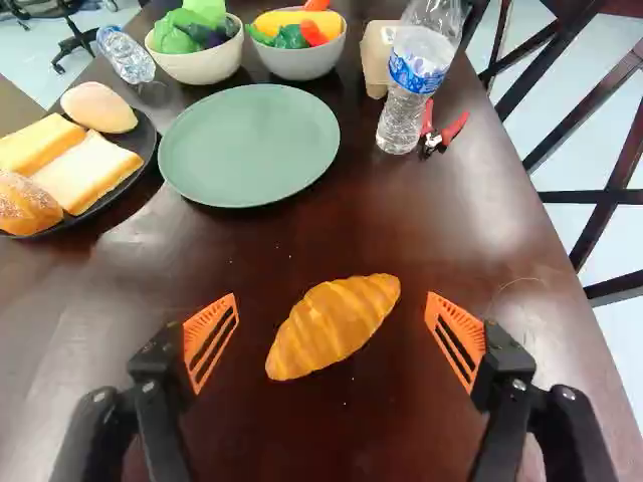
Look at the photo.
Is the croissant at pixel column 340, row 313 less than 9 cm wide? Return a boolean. True
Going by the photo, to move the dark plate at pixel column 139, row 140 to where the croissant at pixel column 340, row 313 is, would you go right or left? Right
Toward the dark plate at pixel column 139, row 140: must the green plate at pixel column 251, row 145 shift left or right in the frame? Left
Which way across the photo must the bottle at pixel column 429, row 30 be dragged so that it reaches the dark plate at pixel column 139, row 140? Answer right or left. Left
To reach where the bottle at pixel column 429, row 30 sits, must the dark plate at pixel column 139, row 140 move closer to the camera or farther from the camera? Closer
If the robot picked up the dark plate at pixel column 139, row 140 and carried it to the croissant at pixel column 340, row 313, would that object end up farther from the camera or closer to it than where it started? Closer
